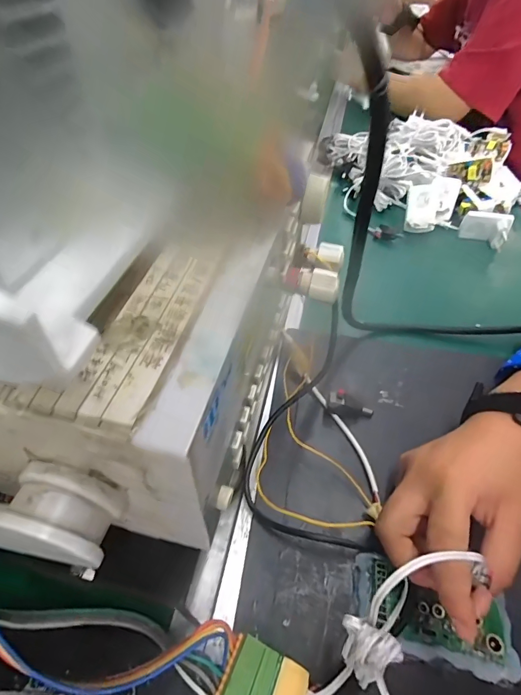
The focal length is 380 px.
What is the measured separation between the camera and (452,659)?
21.9cm

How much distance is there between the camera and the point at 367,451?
30.7 centimetres

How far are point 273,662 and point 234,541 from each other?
7.1 centimetres

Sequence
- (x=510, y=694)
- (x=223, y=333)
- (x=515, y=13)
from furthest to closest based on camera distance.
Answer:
1. (x=515, y=13)
2. (x=510, y=694)
3. (x=223, y=333)

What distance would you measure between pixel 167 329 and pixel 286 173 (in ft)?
0.29

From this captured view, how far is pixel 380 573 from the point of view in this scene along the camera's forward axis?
239mm

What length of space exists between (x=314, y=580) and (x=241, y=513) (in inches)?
2.55

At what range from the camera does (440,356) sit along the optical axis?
380 millimetres

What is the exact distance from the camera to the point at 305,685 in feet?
0.68

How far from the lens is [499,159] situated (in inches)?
24.86

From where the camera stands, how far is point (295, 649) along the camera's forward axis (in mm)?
223

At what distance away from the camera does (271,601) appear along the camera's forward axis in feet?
0.78

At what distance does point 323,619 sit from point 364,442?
0.422 feet

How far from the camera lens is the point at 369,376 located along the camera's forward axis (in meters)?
0.36

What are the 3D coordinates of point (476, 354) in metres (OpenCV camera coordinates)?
(0.219, 0.007, 0.384)

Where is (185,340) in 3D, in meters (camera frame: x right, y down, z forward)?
(-0.023, -0.002, 0.118)

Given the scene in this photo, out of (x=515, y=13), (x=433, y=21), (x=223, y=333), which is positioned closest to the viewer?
(x=223, y=333)

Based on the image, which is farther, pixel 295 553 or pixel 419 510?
pixel 295 553

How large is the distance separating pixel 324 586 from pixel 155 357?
0.698ft

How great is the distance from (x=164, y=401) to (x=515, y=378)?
31.7cm

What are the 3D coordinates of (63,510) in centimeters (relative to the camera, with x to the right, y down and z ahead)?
(-5.9, 4.9, 11.4)

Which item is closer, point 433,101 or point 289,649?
point 289,649

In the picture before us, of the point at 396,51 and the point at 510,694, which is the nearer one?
the point at 510,694
